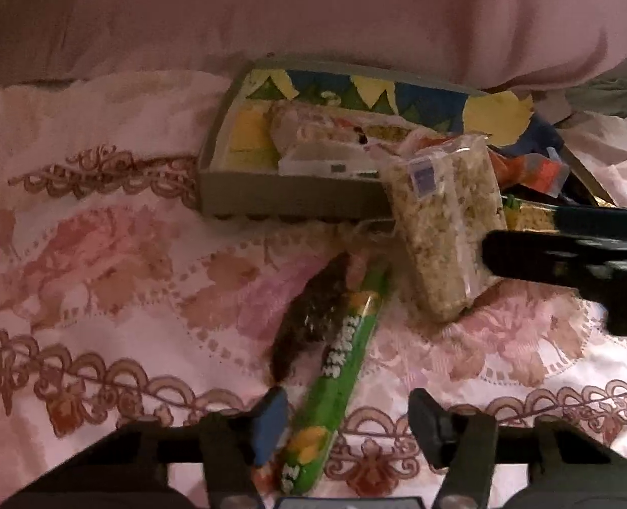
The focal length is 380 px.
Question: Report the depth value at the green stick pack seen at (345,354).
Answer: About 6.9 inches.

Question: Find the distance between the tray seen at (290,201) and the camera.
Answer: About 9.4 inches.

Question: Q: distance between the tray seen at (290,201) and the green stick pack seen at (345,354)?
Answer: About 4.3 inches.

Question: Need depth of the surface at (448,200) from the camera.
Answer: About 7.8 inches.

